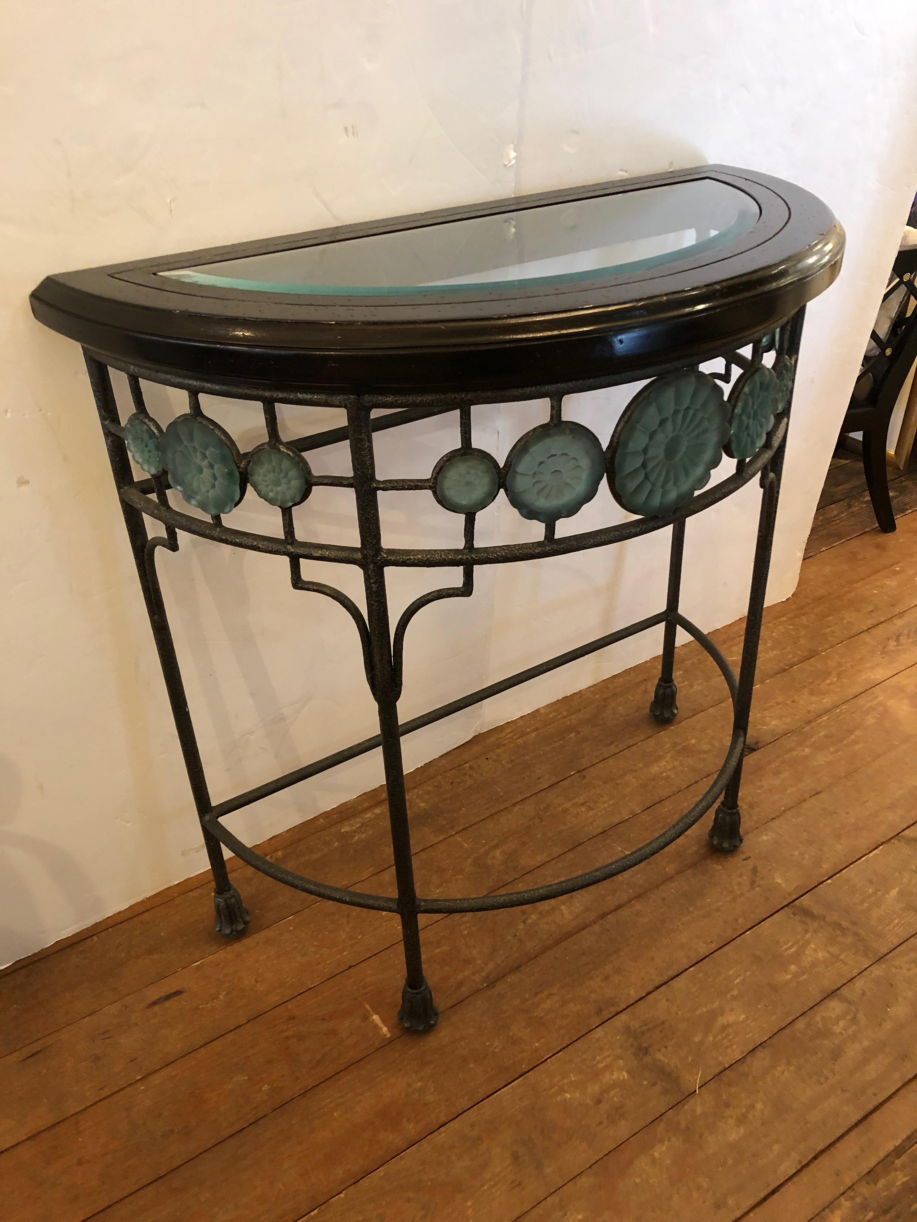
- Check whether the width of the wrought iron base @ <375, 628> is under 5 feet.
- Yes
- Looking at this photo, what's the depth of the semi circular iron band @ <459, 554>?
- Roughly 4.6 feet
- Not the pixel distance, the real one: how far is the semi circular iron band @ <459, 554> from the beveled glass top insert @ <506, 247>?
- Roughly 1.3 feet
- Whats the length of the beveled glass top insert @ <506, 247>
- Roughly 2.2 feet
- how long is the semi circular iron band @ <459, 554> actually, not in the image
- Roughly 2.2 feet
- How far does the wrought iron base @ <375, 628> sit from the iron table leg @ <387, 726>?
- Roughly 0.4 feet
